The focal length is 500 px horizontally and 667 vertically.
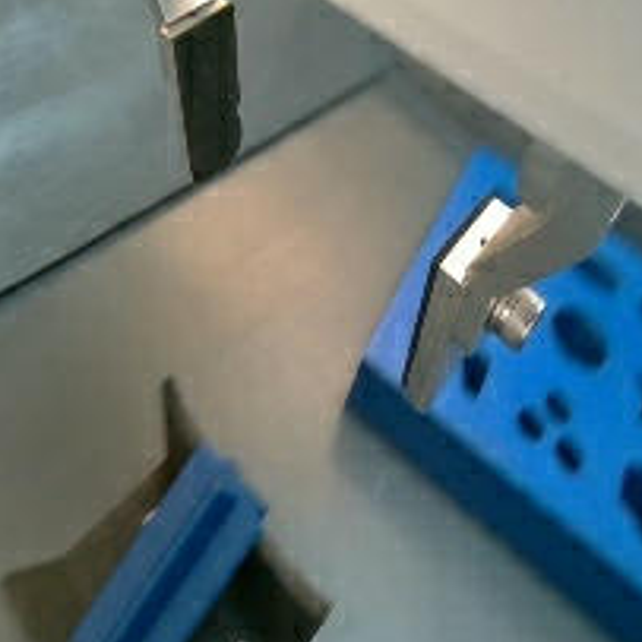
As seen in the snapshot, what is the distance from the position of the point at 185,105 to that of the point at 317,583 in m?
0.23

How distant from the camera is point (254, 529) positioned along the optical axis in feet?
0.70

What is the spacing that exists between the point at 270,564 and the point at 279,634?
0.05 meters

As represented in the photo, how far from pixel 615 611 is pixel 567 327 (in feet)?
0.52

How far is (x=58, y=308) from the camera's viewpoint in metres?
0.34

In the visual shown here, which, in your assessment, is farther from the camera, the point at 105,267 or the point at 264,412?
the point at 105,267

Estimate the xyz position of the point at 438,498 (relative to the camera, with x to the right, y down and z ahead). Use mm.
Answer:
(80, 92, 343)

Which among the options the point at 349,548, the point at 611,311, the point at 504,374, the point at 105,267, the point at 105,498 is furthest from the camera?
the point at 611,311

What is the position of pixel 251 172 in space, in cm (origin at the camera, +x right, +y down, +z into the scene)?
(-6.5, -10.3, 45.6)

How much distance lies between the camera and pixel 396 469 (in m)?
0.35

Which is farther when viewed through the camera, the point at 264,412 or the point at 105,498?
the point at 264,412

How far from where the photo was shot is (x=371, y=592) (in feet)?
0.99

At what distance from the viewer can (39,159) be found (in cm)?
34.5

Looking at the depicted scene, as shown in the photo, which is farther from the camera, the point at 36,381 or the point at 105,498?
the point at 36,381

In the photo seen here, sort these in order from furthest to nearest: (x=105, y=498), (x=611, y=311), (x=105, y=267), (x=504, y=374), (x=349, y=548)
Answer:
(x=611, y=311), (x=105, y=267), (x=504, y=374), (x=349, y=548), (x=105, y=498)

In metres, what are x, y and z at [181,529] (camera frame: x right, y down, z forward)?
(-0.061, 0.069, 0.211)

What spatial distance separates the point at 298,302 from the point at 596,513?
8.97 inches

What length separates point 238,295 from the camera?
38.6cm

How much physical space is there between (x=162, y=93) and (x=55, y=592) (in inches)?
11.73

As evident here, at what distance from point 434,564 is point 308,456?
9.7 centimetres

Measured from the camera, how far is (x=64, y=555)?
262mm

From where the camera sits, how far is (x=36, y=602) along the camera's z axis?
0.23 meters

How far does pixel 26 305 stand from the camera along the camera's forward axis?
33.7 centimetres
